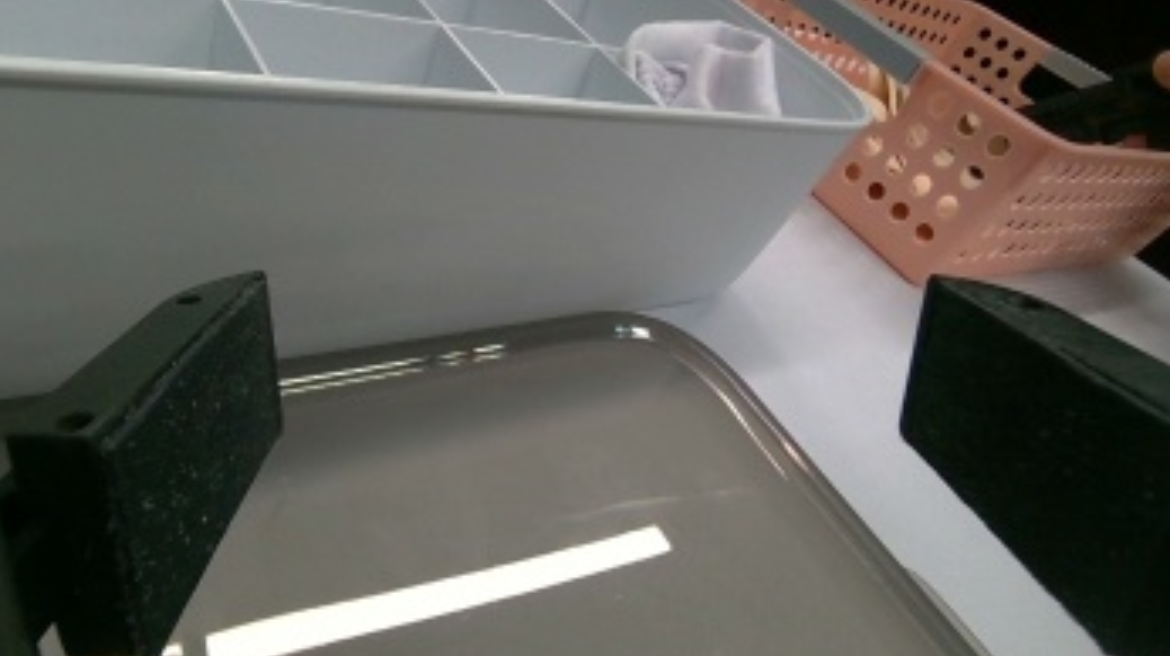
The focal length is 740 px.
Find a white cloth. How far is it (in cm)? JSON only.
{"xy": [698, 62], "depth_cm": 24.6}
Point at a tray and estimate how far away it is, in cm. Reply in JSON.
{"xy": [549, 458], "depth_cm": 17.8}
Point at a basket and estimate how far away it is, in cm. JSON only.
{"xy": [972, 194], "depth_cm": 30.8}
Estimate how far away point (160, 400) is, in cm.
6.7
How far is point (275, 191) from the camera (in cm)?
12.9
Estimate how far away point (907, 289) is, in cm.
33.3
